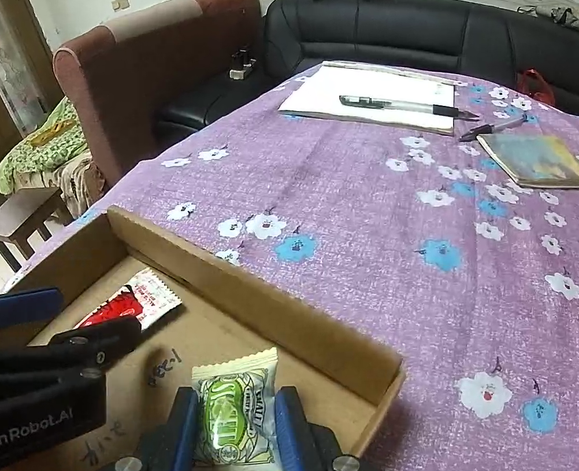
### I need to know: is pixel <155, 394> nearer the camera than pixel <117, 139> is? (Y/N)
Y

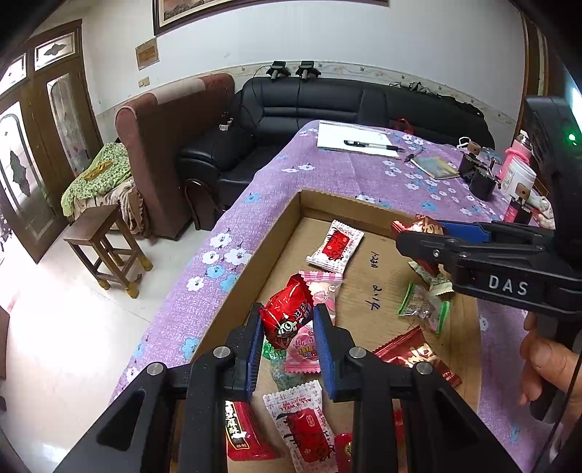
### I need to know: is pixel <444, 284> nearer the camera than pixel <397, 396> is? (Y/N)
N

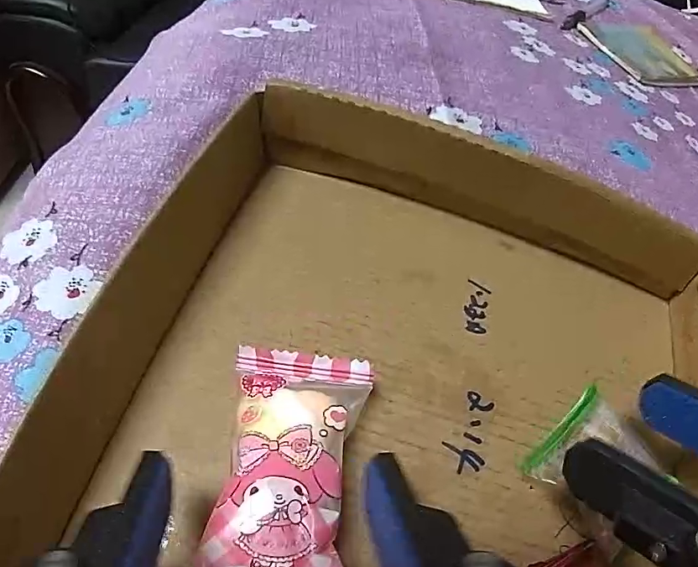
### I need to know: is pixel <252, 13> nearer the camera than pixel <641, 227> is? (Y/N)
N

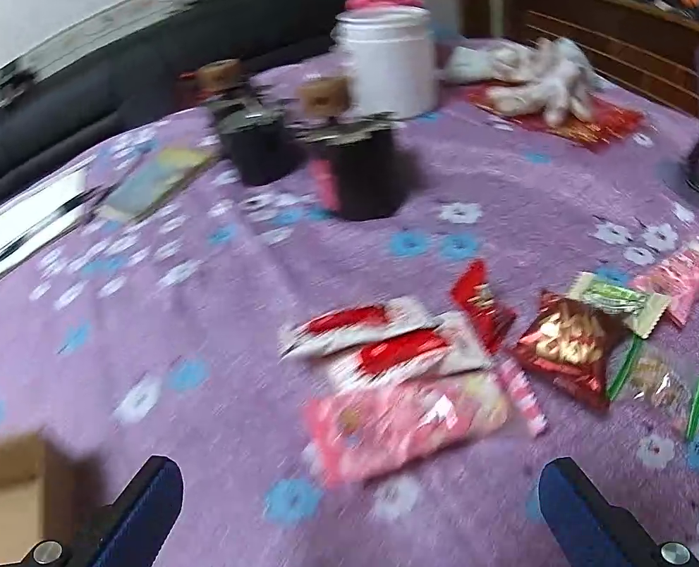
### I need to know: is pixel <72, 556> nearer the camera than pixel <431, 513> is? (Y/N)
Y

